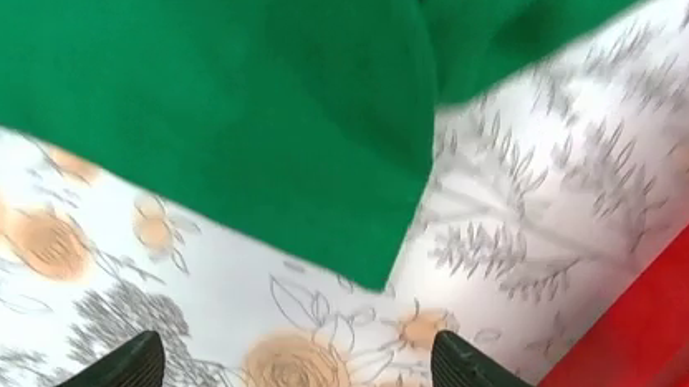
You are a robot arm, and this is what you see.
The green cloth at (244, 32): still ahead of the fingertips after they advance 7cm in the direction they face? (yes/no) Yes
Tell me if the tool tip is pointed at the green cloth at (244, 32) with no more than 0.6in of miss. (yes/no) No
